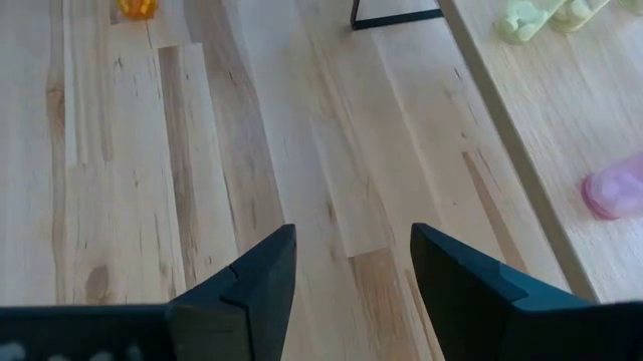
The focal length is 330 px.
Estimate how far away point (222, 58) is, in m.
0.329
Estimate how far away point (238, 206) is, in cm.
28.2
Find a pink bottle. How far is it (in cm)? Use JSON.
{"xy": [613, 186], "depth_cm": 14.0}
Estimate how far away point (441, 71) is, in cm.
34.4
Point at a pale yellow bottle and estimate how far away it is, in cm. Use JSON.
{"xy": [564, 21], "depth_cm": 18.0}
